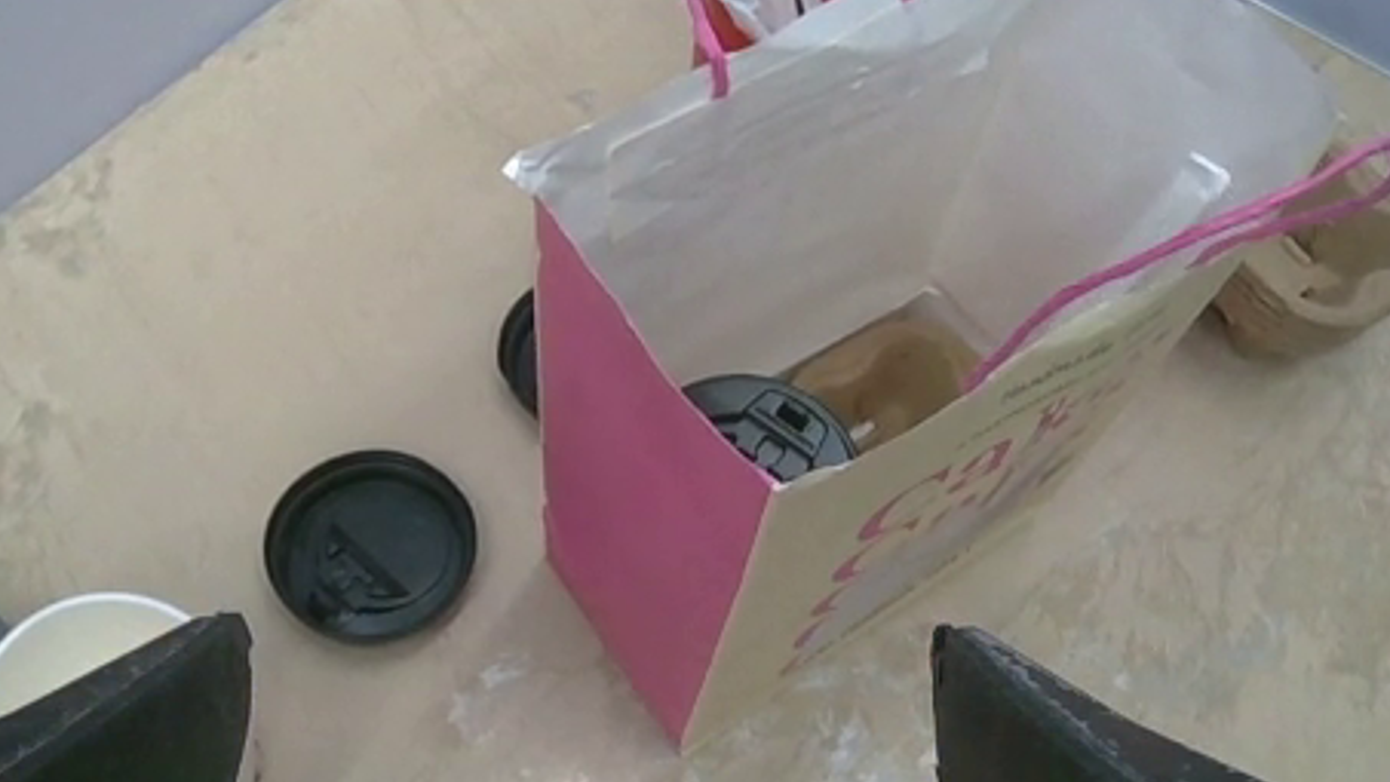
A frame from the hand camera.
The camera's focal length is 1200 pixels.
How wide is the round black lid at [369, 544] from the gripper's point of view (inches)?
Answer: 3.6 inches.
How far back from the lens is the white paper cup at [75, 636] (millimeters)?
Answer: 406 millimeters.
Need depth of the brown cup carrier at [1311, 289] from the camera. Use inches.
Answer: 23.7 inches.
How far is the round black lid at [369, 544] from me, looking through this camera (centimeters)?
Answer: 53.8 centimeters.
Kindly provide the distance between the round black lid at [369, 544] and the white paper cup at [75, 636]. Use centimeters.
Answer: 15.1 centimeters.
